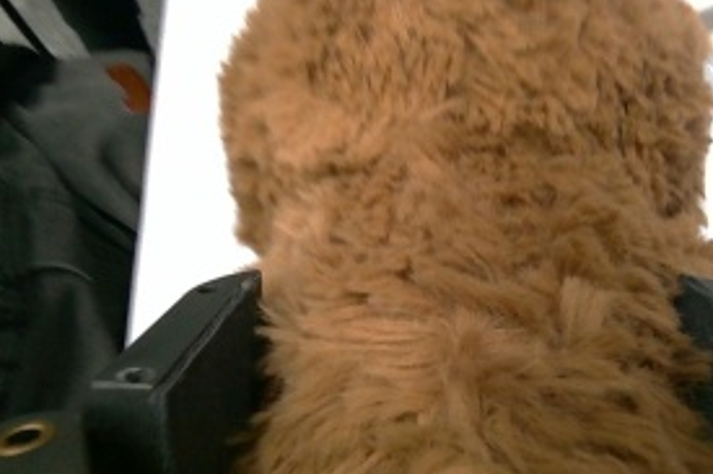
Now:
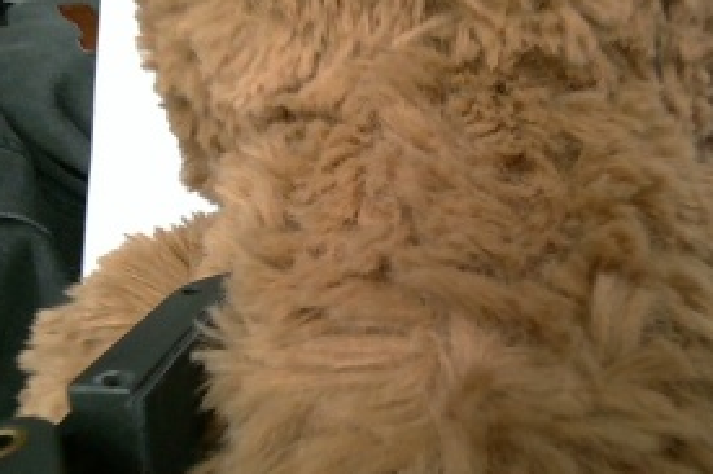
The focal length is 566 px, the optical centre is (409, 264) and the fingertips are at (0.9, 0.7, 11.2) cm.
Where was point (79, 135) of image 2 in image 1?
[120, 189]
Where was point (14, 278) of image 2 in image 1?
[59, 322]
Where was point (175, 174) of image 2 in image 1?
[228, 228]
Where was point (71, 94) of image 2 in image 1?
[114, 151]
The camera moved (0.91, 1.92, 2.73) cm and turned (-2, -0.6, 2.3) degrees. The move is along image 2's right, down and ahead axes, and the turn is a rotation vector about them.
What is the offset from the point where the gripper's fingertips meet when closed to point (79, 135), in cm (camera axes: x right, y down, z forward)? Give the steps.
Match in image 1: (120, 189)
Lens distortion: small
Corrected for the turn = (120, 189) rotated by (2, 0.6, -2.3) degrees = (123, 181)
Disparity in y = 181 − 135 = 46 px
Pixels from centre = 181 − 264 = -83 px
Depth = (focal length × move down − pixels from centre × move ahead) ÷ disparity = (566 × 1.92 − (-83) × 2.73) ÷ 46 = (1086.72 − (-226.59)) ÷ 46 = 1313.31 ÷ 46 = 28.6 cm
Right of the camera ≈ -16.8 cm
Down from the camera ≈ -6.6 cm
From the fingertips = (right, down, depth) − fingertips = (-16.8, -6.6, 28.6) − (0.9, 0.7, 11.2) = (-17.7, -7.3, 17.4) cm
If I closed now, would that point be between the fingertips? no
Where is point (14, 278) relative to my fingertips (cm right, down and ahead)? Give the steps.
Match in image 1: (59, 322)
Lens distortion: small
Corrected for the turn = (59, 322) rotated by (2, 0.6, -2.3) degrees = (70, 316)
Disparity in x = 70 − 14 = 56 px
Pixels from centre = 70 − 409 = -339 px
Depth = (focal length × move right − pixels from centre × move ahead) ÷ disparity = (566 × 0.91 − (-339) × 2.73) ÷ 56 = (515.06 − (-925.47)) ÷ 56 = 1440.53 ÷ 56 = 25.7 cm
Right of the camera ≈ -18.1 cm
Down from the camera ≈ 0.7 cm
From the fingertips = (right, down, depth) − fingertips = (-18.1, 0.7, 25.7) − (0.9, 0.7, 11.2) = (-19.0, 0.0, 14.5) cm
If I closed now, would that point be between the fingertips? no
